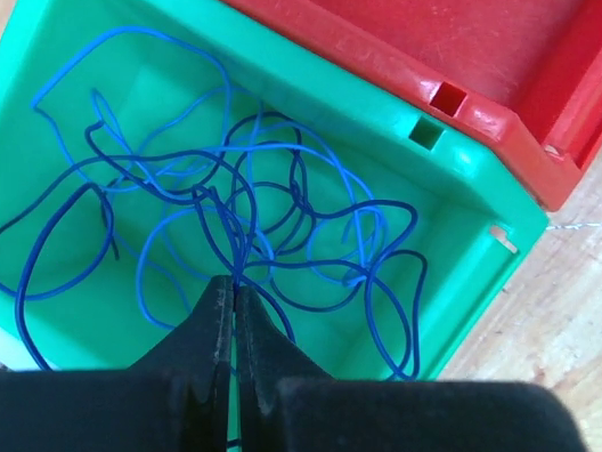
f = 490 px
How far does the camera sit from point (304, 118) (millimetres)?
It's about 180 millimetres away.
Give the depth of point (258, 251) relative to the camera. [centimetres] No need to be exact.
21 centimetres from the camera.
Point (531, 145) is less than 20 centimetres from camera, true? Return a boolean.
true
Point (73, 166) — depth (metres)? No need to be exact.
Close to 0.19 metres.
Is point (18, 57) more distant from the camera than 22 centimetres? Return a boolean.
false
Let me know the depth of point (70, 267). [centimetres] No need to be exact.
18 centimetres, roughly.
